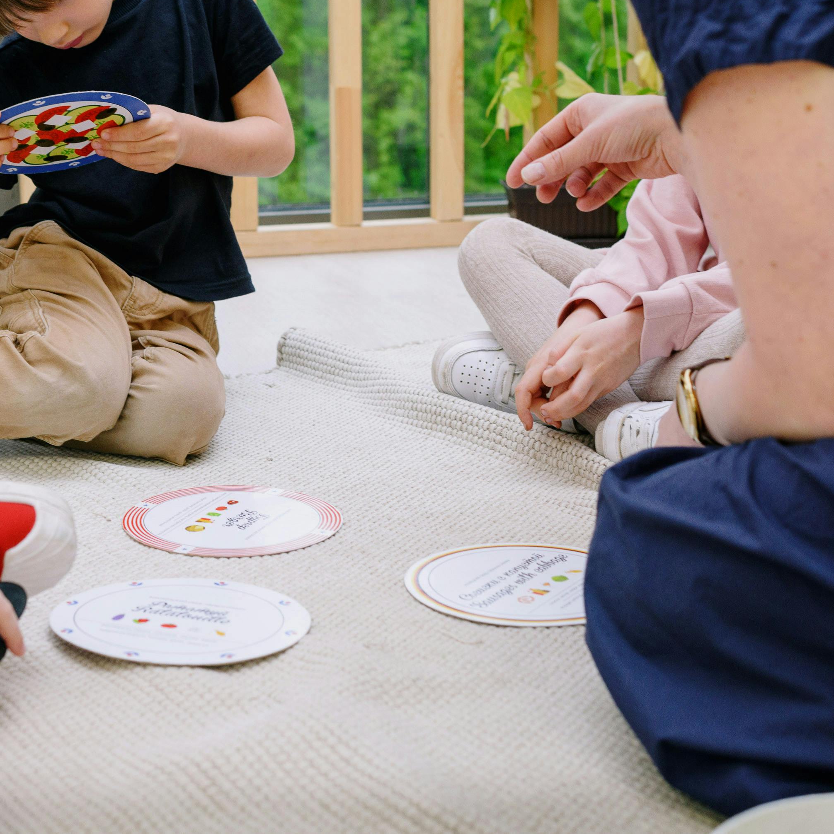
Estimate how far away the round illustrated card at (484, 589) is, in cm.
94.2
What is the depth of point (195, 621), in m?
0.880
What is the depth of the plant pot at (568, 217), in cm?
238.7
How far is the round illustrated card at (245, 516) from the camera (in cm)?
108.3
